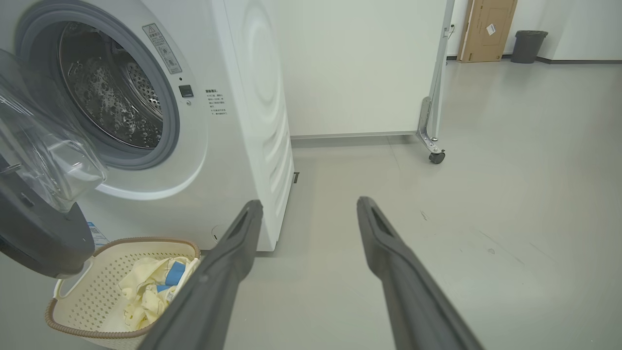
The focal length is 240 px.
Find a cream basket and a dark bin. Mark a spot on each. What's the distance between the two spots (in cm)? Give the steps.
Cream basket: at (72, 291), depth ≈ 51.0 cm
Dark bin: at (529, 46), depth ≈ 242.1 cm
Offset across the image ≈ 323.4 cm
Depth offset = 242.1 - 51.0 = 191.1 cm
Distance = √(offset across the image² + depth offset²) = √(323.4² + 191.1²) = 375.6 cm
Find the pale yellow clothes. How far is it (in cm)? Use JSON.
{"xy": [145, 286], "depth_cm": 51.2}
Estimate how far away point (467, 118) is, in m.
1.381
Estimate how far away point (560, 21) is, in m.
2.275
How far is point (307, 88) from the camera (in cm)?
105.6
